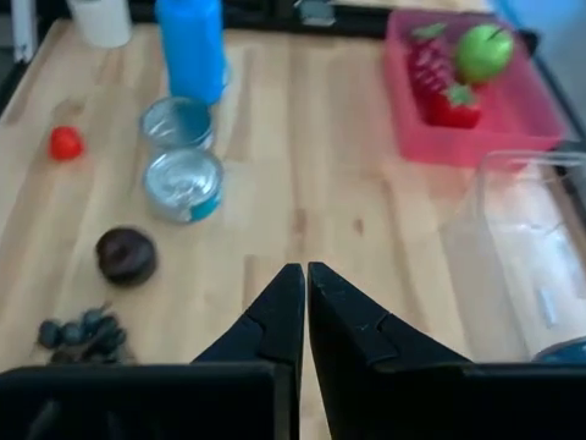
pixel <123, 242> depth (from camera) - 354 mm.
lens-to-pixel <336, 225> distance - 451 mm.
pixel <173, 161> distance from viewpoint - 431 mm.
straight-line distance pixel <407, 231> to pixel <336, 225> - 82 mm.
